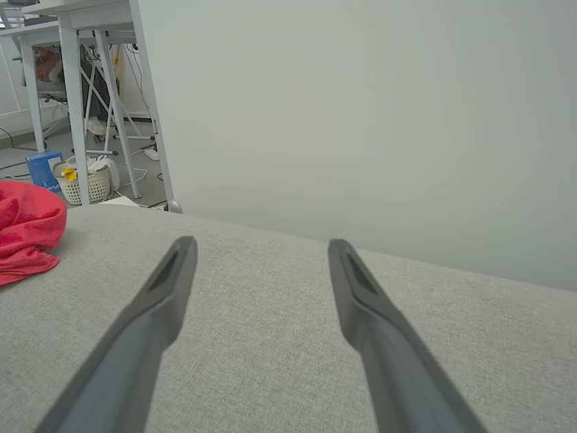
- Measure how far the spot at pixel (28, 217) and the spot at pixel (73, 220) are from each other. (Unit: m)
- 0.132m
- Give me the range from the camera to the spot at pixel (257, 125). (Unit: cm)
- 61.2cm
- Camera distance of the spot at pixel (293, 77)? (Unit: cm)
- 54.4cm
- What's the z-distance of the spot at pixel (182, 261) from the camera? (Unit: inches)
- 3.6in
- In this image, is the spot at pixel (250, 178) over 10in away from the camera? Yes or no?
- yes
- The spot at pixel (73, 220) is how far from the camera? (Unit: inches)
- 18.9in
